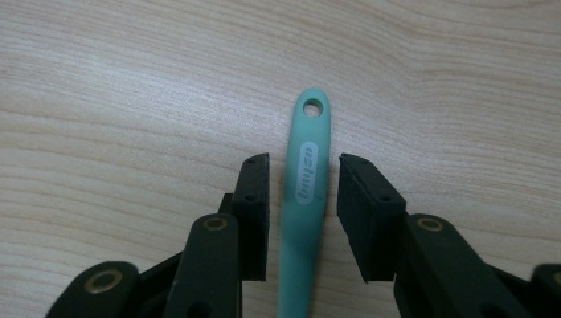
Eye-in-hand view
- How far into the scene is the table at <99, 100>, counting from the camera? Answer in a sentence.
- In camera coordinates, the table at <99, 100> has a depth of 0.125 m.
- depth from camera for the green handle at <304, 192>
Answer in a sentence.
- Looking through the camera, the green handle at <304, 192> is about 0.115 m away.
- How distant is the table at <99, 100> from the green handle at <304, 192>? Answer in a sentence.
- The vector from the green handle at <304, 192> to the table at <99, 100> has a length of 0.098 m.
